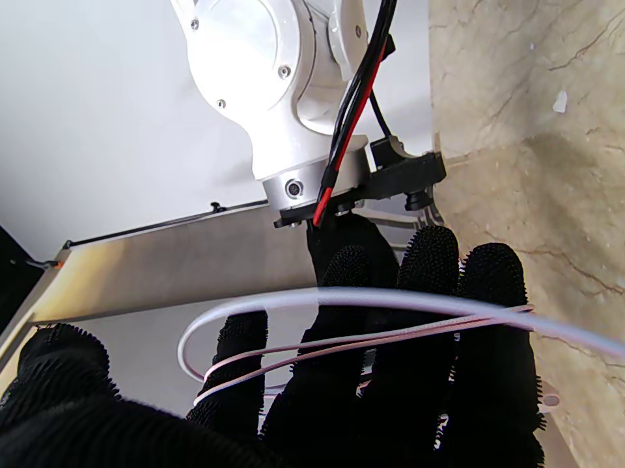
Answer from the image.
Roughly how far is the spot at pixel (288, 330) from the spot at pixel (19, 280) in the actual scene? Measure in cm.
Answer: 217.3
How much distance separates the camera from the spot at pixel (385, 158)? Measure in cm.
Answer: 22.4
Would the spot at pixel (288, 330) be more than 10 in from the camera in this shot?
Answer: yep
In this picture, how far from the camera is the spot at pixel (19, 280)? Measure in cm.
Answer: 206.1
